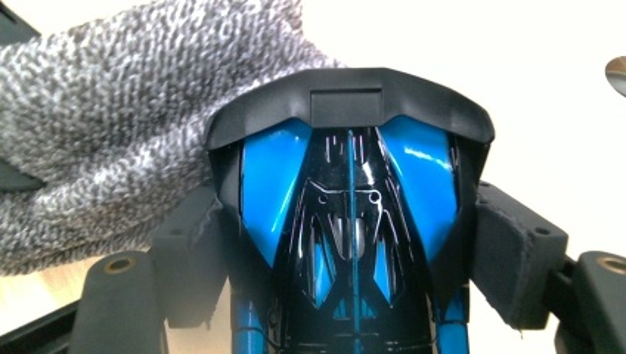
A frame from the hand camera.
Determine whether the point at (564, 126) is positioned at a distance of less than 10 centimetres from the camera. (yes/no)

No

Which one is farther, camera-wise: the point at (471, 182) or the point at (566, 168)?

Comparing the point at (471, 182) with the point at (566, 168), the object at greater depth is the point at (566, 168).

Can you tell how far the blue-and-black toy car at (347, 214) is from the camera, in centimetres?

From the lens, the blue-and-black toy car at (347, 214) is about 7.3 centimetres away.

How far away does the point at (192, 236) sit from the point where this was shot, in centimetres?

The depth of the point at (192, 236) is 6.3 centimetres.

